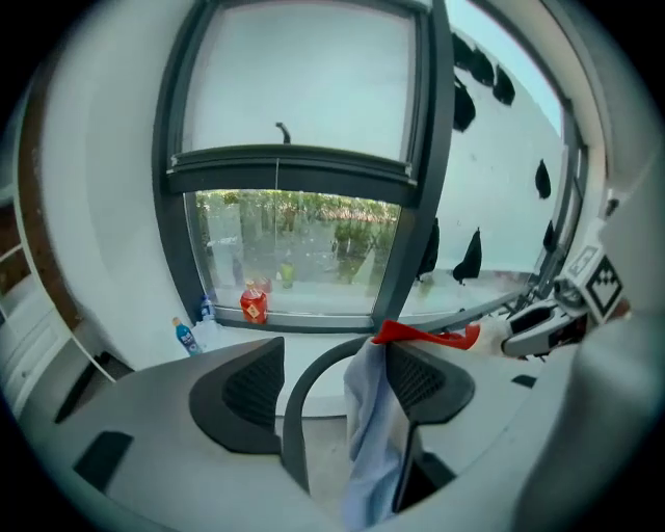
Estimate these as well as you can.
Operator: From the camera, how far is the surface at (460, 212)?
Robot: 22.5 in
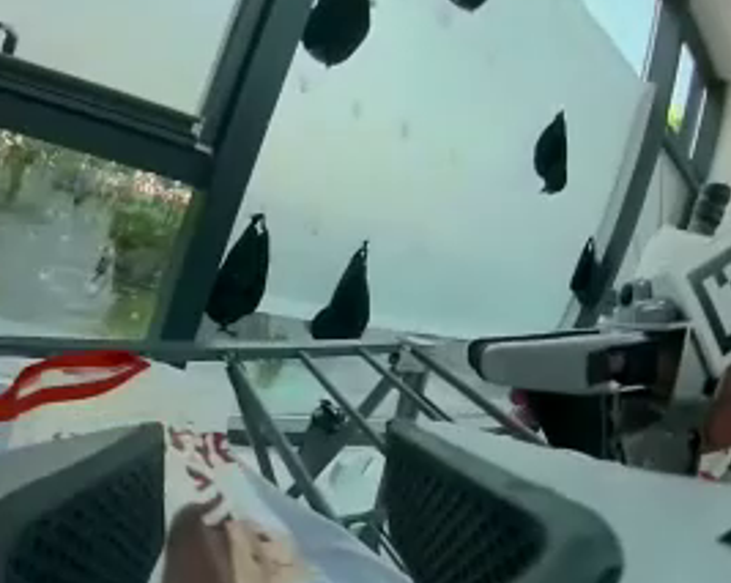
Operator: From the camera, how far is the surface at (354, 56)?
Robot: 33.4 in
